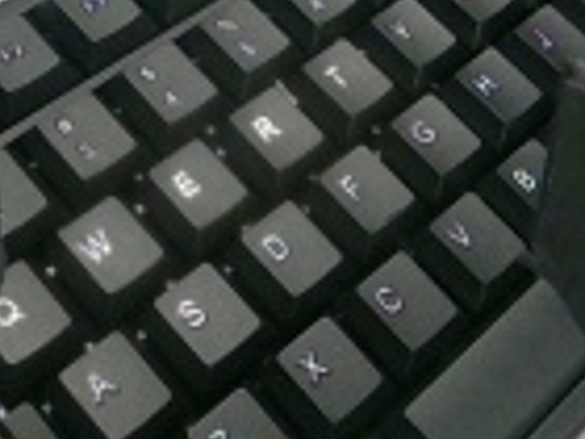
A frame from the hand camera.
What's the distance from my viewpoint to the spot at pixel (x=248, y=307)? Somewhere near 14.8 cm.
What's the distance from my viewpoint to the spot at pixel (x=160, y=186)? Somewhere near 15.3 cm.
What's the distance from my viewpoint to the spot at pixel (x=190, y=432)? Somewhere near 13.7 cm.
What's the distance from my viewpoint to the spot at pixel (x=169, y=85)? Somewhere near 16.3 cm.
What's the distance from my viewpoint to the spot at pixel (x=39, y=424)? Somewhere near 13.4 cm.
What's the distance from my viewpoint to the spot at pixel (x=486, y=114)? Somewhere near 17.7 cm.
